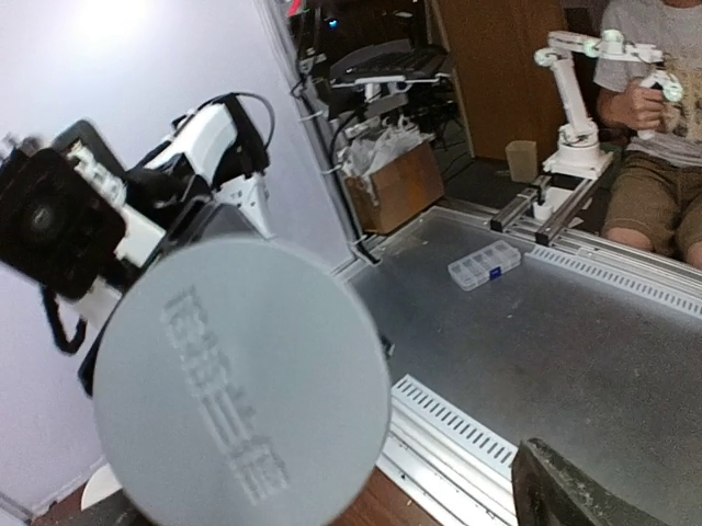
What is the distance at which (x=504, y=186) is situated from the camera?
7.994 feet

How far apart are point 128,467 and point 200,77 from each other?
2.105ft

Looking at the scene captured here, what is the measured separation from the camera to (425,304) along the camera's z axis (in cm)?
64.2

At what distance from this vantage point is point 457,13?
2240 mm

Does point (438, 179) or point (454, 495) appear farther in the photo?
point (438, 179)

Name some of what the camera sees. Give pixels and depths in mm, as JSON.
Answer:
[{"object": "cap", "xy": [240, 382], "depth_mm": 51}]

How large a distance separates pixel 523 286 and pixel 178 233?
1.897ft

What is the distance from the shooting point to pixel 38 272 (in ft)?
0.250

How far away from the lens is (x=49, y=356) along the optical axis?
48.7 centimetres

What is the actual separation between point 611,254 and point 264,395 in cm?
70.9

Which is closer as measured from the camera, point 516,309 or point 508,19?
point 516,309

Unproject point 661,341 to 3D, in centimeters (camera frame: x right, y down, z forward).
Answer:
(43.5, 9.7, 40.7)

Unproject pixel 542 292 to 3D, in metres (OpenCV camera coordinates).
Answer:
(0.303, 0.030, 0.569)

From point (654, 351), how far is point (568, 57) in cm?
65.7

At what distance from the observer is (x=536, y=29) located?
73.33 inches

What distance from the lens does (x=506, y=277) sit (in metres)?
0.625

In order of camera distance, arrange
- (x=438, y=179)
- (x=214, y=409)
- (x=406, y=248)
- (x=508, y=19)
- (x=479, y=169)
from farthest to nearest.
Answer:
(x=479, y=169)
(x=508, y=19)
(x=438, y=179)
(x=406, y=248)
(x=214, y=409)

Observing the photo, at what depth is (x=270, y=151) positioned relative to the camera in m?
0.642
